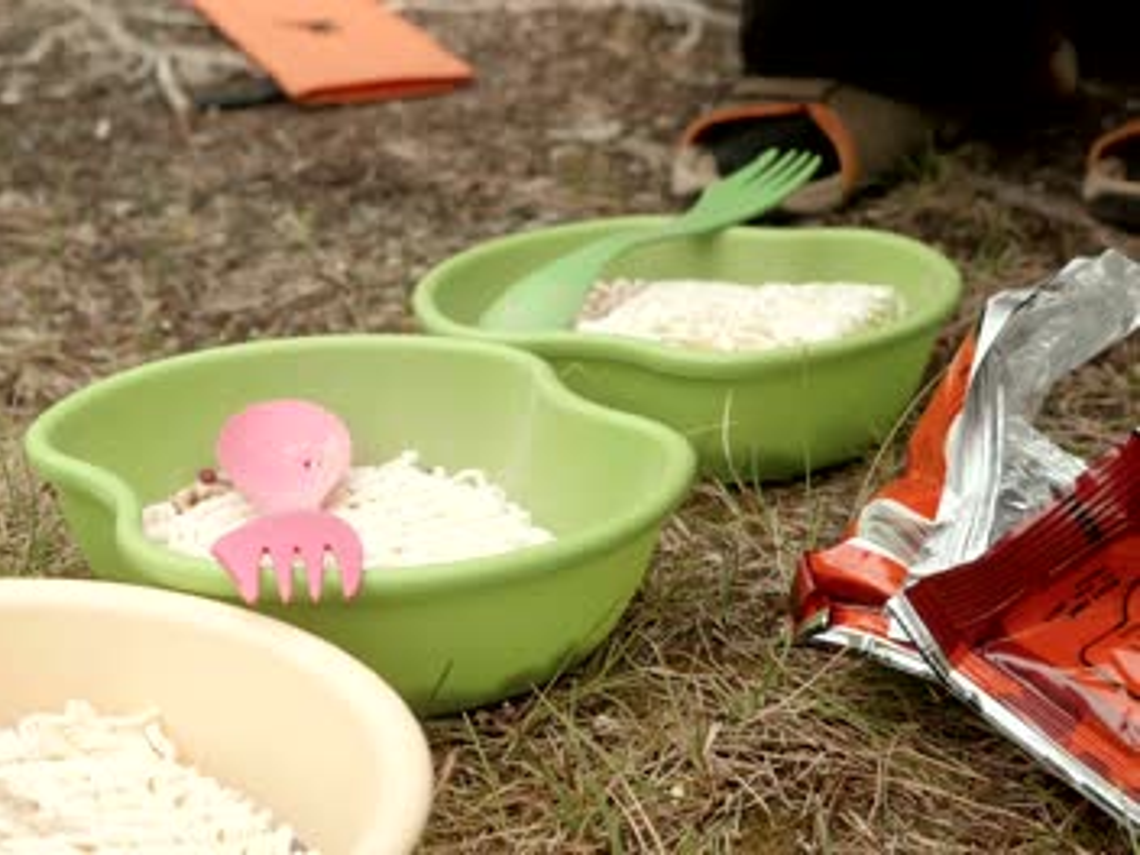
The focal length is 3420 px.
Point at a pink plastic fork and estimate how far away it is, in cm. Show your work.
Position in the image: (286, 497)
Edges: (280, 403), (289, 600)
Apparent size = √((289 − 280)² + (600 − 403)²) = 197 px
Physical size ≈ 5.9 cm
Depth = focal length × physical size ÷ apparent size = 3420 × 5.9 ÷ 197 = 102.4 cm
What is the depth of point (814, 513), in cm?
108.9
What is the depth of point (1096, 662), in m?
0.931
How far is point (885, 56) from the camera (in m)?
1.444
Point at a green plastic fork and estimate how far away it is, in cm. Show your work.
Position in the image: (594, 257)
Edges: (484, 325), (817, 157)
Apparent size = √((817 − 484)² + (325 − 157)²) = 373 px
Physical size ≈ 12.8 cm
Depth = focal length × physical size ÷ apparent size = 3420 × 12.8 ÷ 373 = 117.4 cm
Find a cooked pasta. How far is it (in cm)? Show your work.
Position in the image: (377, 516)
Edges: (144, 513), (548, 532)
Apparent size = √((548 − 144)² + (532 − 513)²) = 404 px
Physical size ≈ 12.1 cm
Depth = focal length × physical size ÷ apparent size = 3420 × 12.1 ÷ 404 = 102.4 cm
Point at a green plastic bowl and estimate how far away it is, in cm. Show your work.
Position in the image: (390, 416)
Edges: (34, 429), (649, 545)
Apparent size = √((649 − 34)² + (545 − 429)²) = 626 px
Physical size ≈ 18.7 cm
Depth = focal length × physical size ÷ apparent size = 3420 × 18.7 ÷ 626 = 102.2 cm
